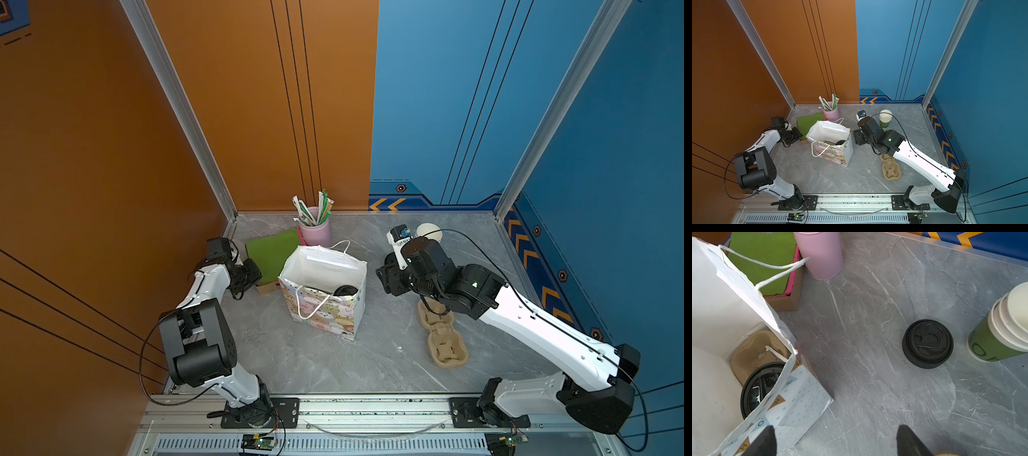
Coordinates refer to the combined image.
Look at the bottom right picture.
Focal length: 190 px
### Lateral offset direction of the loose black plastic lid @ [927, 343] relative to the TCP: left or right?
right

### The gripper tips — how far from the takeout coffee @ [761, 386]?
6.7 inches

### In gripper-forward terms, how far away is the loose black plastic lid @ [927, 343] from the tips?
9.4 inches

